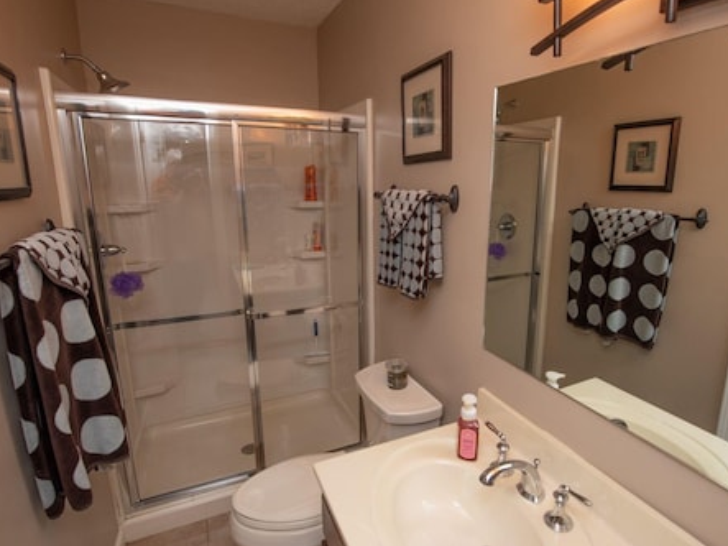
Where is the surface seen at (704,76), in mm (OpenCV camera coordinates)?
(588, -339, 644)

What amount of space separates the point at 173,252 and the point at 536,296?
80.1 inches

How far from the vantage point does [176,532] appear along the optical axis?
6.79 feet

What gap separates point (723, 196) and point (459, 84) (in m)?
0.84

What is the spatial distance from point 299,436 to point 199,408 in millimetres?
633

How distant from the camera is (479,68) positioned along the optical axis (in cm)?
117

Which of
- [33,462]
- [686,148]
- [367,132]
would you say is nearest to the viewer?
[686,148]

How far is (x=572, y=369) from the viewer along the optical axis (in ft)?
3.14

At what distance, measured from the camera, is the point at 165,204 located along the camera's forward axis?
2347mm

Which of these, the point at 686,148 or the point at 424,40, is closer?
the point at 686,148

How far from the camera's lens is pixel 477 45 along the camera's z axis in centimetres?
117

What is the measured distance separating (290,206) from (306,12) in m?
1.09

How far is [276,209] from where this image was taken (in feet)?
7.93

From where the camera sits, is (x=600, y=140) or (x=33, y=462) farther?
(x=33, y=462)

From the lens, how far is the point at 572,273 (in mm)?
974

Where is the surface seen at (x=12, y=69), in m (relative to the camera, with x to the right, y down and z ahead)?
(-0.98, -0.58, 1.28)

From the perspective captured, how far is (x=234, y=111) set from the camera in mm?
1986

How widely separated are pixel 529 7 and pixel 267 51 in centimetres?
198

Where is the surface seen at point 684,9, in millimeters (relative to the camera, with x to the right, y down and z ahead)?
(554, -455, 646)

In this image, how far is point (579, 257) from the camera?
0.95 metres

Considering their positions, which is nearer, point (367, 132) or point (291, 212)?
point (367, 132)

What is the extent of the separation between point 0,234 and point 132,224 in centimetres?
123

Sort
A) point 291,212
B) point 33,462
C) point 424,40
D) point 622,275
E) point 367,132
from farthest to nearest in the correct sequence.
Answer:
1. point 291,212
2. point 367,132
3. point 424,40
4. point 33,462
5. point 622,275
